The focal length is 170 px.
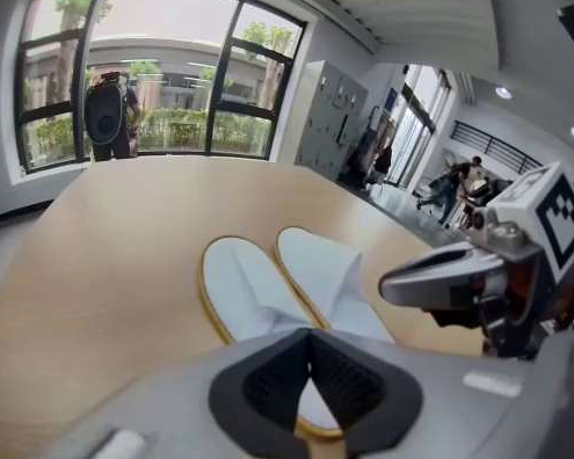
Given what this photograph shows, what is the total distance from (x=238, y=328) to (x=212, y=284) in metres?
0.061

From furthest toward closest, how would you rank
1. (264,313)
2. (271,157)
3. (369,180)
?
1. (369,180)
2. (271,157)
3. (264,313)

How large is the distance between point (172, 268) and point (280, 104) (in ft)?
8.746

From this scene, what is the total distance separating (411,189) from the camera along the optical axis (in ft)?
17.718

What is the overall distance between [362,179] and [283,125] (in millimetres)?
1682

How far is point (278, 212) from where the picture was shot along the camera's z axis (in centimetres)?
39.5

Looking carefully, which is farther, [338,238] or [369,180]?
[369,180]

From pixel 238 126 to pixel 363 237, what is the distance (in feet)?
7.901

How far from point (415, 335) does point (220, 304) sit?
264 mm

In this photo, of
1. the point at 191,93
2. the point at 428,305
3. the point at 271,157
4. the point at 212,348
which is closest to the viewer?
the point at 428,305

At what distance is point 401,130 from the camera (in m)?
3.777

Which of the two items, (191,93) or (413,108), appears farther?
(413,108)

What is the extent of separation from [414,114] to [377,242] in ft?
18.312

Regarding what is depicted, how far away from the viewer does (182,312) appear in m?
0.157

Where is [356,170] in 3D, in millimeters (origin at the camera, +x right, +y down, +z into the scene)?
(1250, -1083, 2962)

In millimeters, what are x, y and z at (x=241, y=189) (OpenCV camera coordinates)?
(-121, -107, 457)

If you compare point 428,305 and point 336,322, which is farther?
point 336,322

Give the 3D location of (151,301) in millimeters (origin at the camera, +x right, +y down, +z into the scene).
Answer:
(-148, 75, 155)

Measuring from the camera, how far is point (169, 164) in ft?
1.711

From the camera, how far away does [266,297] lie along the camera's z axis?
0.630 ft

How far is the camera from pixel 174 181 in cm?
41.5

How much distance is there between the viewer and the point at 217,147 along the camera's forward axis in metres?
2.187

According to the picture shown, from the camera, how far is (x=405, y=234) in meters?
0.481
